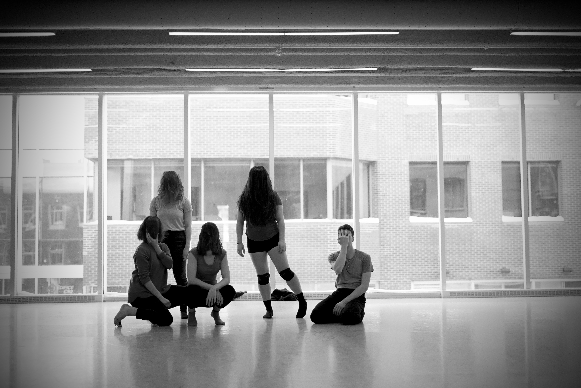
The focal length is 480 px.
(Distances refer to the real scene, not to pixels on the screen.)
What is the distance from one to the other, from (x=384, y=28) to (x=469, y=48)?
5.51 feet

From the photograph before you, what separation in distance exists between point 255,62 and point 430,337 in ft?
12.2

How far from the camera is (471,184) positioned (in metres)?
7.06

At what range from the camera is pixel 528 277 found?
6972mm

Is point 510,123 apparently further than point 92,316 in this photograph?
Yes

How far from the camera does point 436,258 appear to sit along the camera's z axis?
277 inches

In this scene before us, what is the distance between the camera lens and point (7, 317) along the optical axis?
5.24 meters

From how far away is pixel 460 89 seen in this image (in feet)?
22.9

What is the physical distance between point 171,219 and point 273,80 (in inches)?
101

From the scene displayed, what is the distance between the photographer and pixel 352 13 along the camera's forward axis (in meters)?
4.13

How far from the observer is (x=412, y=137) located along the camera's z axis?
712cm

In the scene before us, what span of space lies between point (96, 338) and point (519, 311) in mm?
4293

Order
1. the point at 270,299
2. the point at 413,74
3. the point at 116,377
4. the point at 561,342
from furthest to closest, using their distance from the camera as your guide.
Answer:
1. the point at 413,74
2. the point at 270,299
3. the point at 561,342
4. the point at 116,377

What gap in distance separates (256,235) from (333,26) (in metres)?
2.04

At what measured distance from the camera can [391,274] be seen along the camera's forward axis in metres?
7.03

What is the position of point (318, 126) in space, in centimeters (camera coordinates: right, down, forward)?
(41, -98, 705)

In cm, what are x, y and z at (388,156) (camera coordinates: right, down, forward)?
(143, -55, 712)

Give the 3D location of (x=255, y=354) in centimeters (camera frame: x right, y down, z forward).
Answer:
(-24, 109, 329)

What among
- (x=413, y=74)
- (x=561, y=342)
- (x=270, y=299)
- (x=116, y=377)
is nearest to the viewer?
(x=116, y=377)

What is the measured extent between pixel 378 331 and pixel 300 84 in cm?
363

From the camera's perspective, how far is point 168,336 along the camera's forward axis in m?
3.96

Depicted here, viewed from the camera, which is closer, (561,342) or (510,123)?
(561,342)

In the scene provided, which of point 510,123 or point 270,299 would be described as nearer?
point 270,299
